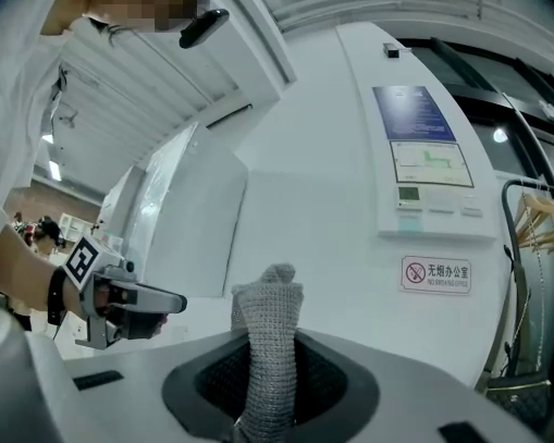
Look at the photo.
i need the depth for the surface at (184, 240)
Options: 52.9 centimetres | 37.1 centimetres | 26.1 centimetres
52.9 centimetres
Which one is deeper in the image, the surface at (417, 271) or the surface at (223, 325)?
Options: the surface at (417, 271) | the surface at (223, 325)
the surface at (223, 325)
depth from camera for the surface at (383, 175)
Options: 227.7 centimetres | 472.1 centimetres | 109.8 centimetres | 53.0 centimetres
53.0 centimetres
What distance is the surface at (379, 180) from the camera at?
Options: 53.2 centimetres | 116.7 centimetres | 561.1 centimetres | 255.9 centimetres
53.2 centimetres
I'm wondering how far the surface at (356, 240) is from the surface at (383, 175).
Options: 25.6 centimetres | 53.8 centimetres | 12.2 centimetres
25.6 centimetres
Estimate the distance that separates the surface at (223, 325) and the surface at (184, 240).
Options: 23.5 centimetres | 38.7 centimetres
38.7 centimetres
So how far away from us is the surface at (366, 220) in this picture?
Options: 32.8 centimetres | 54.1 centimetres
54.1 centimetres
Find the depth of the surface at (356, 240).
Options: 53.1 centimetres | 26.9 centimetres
53.1 centimetres
